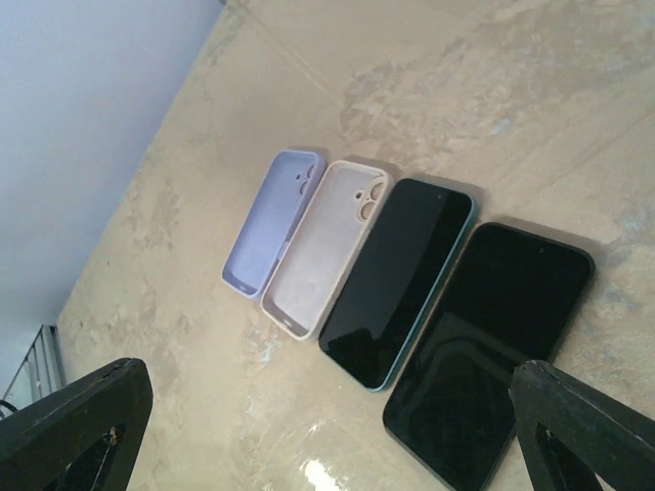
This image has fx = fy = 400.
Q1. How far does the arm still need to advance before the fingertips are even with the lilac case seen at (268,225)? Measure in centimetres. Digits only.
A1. 29.6

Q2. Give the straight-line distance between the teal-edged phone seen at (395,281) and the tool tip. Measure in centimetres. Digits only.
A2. 18.9

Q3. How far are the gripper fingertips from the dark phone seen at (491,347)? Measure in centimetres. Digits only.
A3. 15.9

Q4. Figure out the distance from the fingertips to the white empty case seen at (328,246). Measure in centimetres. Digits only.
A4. 24.5

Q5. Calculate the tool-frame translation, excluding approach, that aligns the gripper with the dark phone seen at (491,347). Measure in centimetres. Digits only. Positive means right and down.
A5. 9.0, 7.9

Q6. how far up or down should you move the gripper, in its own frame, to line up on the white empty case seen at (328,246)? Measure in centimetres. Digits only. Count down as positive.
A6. 7.9

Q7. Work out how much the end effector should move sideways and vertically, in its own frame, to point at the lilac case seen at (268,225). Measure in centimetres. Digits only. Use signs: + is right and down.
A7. -6.3, 8.8

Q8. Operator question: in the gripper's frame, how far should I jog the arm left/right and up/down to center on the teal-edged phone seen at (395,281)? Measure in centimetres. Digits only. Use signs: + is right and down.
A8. 4.4, 7.4

